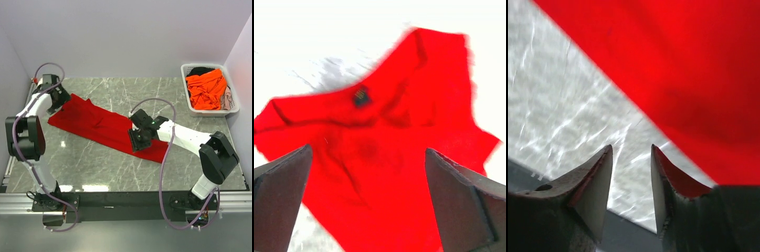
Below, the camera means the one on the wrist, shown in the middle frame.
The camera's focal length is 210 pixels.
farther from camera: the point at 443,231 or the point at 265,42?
the point at 265,42
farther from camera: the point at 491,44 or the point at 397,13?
the point at 491,44
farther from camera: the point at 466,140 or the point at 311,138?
the point at 466,140
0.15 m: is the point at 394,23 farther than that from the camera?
yes
